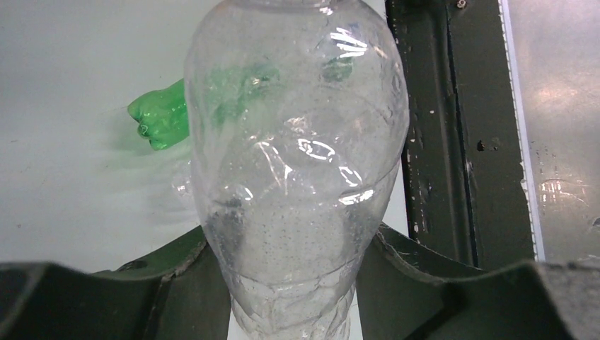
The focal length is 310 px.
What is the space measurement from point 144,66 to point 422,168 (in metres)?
0.35

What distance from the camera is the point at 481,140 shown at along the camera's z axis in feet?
1.07

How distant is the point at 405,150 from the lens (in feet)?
1.10

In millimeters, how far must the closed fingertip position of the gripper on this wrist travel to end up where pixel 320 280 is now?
76

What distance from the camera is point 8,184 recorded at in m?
0.37

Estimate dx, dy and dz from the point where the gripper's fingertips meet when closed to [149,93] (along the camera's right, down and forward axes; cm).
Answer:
(-15.1, -9.5, 15.4)

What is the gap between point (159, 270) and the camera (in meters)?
0.07

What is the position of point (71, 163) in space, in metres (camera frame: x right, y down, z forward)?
(-0.279, -0.009, 0.364)

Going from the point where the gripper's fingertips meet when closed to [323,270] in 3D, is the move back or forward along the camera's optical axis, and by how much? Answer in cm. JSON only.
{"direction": "back", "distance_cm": 7.6}

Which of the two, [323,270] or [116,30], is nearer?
[323,270]

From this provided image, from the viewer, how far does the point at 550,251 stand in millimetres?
310

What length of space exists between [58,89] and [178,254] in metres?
0.42

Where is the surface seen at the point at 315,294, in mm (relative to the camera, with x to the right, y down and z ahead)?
(3, 31, 75)

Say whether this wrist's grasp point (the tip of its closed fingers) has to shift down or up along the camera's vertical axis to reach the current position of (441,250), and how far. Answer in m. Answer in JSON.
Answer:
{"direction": "down", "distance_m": 0.067}

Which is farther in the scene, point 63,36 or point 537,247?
point 63,36

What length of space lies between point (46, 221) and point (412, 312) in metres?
0.44

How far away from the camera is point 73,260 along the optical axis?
13.85 inches

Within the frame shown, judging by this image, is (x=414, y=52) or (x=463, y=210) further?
(x=414, y=52)

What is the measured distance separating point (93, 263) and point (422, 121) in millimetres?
410

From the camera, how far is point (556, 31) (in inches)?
13.15

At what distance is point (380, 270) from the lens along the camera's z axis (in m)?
0.09

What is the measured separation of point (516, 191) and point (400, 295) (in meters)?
0.32

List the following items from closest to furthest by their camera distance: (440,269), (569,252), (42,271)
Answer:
(42,271)
(440,269)
(569,252)

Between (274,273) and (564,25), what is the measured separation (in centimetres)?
43.7

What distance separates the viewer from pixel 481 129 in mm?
327

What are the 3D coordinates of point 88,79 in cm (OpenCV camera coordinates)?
(-26.5, -11.3, 37.4)

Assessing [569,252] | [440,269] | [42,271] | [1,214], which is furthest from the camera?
[1,214]
